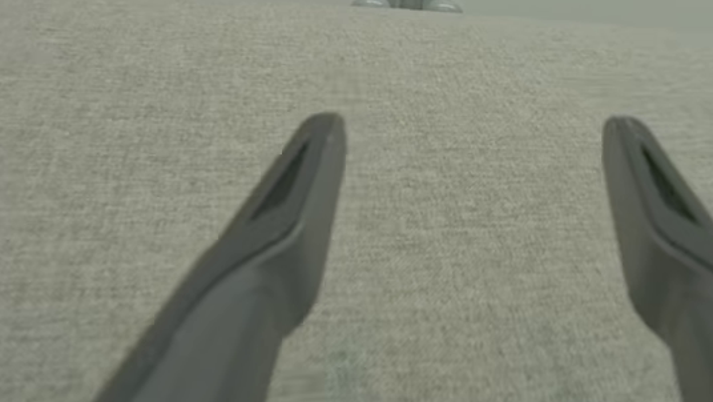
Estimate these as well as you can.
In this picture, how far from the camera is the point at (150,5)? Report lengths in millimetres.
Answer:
Around 260 millimetres.
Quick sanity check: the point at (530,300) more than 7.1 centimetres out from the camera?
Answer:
Yep.
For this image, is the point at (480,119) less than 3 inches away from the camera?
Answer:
Nope.
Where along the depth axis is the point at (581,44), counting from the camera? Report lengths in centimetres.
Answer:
Around 26.9 centimetres.
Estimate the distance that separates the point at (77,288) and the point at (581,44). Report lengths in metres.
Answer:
Around 0.216 metres.
